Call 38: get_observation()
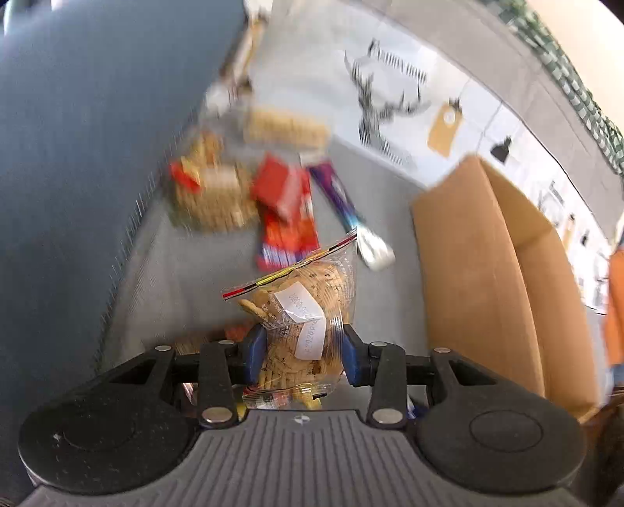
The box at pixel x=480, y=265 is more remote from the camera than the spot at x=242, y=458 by 23.2cm.
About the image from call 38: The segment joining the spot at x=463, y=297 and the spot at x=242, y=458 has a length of 31.0cm.
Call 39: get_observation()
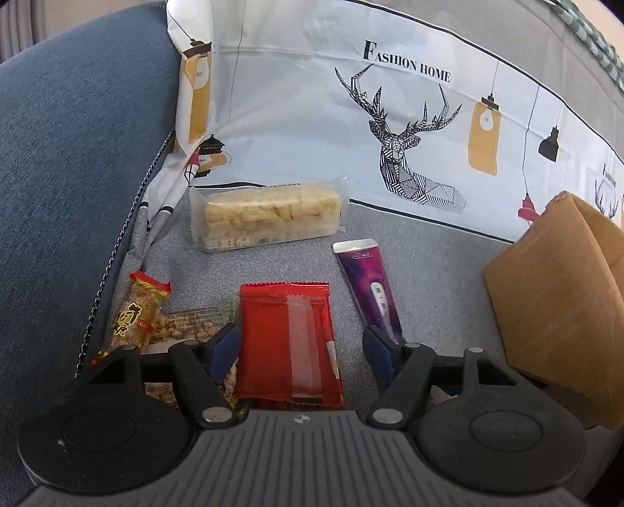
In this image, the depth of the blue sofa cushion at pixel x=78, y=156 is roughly 11.5cm.
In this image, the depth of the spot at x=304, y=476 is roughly 4.4cm.
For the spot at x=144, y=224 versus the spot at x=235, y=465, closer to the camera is the spot at x=235, y=465.
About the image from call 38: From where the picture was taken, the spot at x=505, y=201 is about 37.0cm away.
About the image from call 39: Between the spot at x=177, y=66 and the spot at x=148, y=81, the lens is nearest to the spot at x=148, y=81.
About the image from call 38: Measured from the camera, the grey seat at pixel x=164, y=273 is 21.8cm away.
